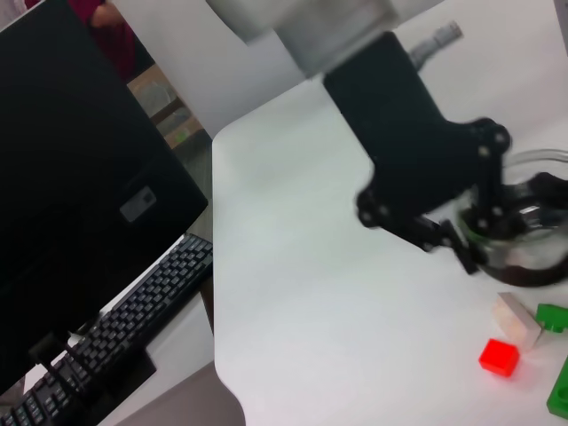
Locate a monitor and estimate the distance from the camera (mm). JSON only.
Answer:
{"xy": [80, 177], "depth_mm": 671}

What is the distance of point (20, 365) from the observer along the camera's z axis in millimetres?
731

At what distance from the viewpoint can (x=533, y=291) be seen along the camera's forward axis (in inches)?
12.87

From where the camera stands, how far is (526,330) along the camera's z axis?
0.30 meters

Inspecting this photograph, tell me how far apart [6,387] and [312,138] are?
53.6 cm

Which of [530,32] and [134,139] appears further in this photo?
[134,139]

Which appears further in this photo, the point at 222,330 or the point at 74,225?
the point at 74,225

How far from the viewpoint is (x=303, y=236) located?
47.5 centimetres

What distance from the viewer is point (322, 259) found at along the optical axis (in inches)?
17.38

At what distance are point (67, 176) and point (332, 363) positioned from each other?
0.45 m

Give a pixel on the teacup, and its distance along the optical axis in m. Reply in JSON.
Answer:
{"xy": [532, 244], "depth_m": 0.300}

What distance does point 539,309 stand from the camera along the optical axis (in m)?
0.31

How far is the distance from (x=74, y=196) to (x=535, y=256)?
55.2 cm

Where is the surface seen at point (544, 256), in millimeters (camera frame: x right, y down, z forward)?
(142, 23, 303)

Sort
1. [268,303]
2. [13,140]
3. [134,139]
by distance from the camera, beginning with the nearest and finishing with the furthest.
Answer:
[268,303]
[13,140]
[134,139]

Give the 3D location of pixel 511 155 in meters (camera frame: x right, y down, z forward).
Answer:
(0.169, -0.046, 0.413)

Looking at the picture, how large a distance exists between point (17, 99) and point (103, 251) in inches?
9.02

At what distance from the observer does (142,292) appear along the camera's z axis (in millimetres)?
864

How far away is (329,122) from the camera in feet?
1.92
